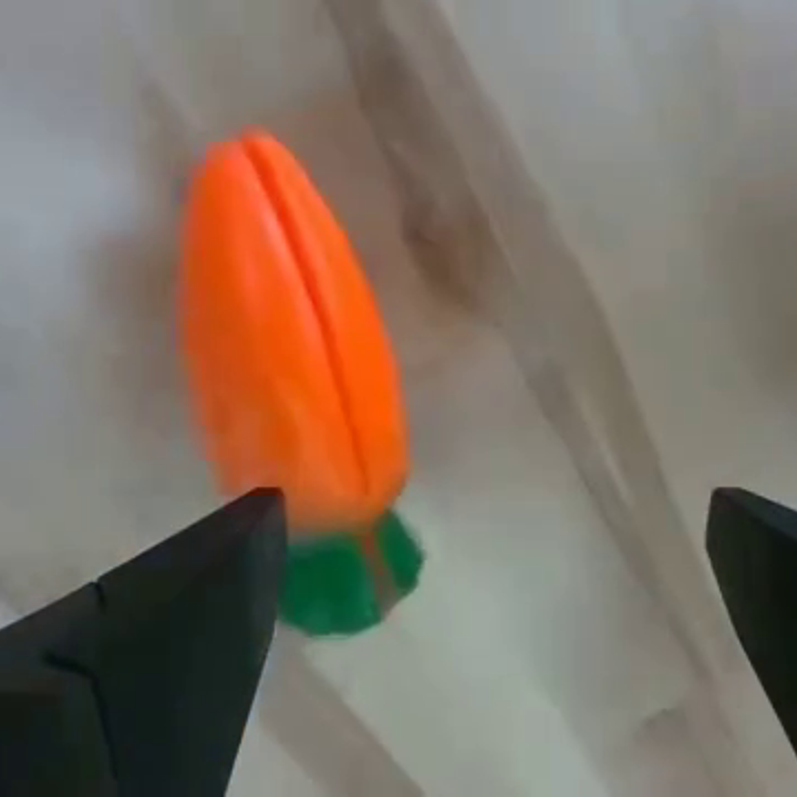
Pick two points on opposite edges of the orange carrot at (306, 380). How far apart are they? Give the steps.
Physical size ~ 3.8 cm
Opposite edges: (196, 415), (392, 354)
Size in pixels = sqrt((392 - 196)**2 + (415 - 354)**2) = 205 px
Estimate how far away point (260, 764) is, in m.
0.19
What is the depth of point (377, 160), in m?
0.15
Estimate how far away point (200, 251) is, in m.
0.12
